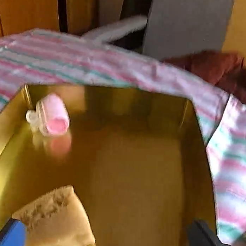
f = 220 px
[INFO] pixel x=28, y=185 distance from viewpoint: 25 cm
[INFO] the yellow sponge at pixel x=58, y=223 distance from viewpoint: 17 cm
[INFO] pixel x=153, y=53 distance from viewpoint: 104 cm
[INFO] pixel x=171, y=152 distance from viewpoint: 31 cm
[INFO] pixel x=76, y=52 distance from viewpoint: 56 cm
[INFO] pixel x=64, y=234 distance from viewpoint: 16 cm
